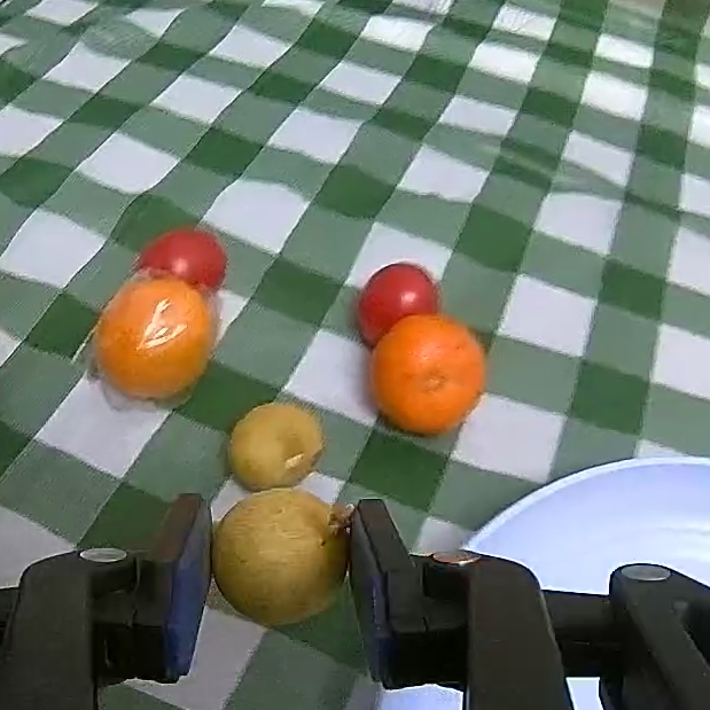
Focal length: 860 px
Does nudging the small round yellow fruit at pixel column 279, row 544 on its right side, as the camera sees it, move it farther or closer, relative to the orange fruit at pixel column 426, row 363? farther
Coming at the small round yellow fruit at pixel column 279, row 544 from the same side as the orange fruit at pixel column 426, row 363: is that the right or left in the camera image? right
If they were exactly equal in size, which would fill less of the frame: the small round yellow fruit at pixel column 279, row 544 or the orange fruit at pixel column 426, row 363? the orange fruit
